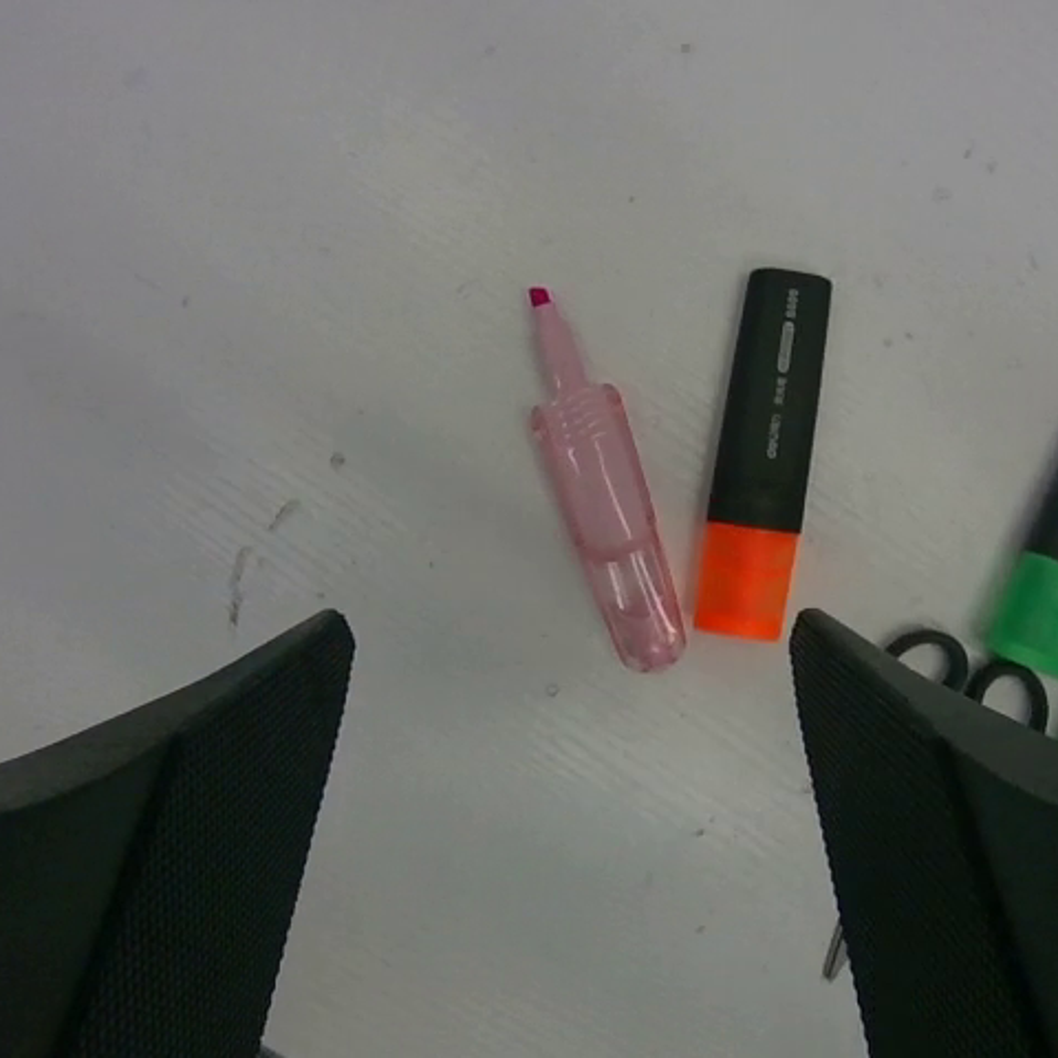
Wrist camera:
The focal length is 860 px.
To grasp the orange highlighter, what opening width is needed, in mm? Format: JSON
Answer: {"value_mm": 27}
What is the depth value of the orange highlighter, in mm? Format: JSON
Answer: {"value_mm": 240}
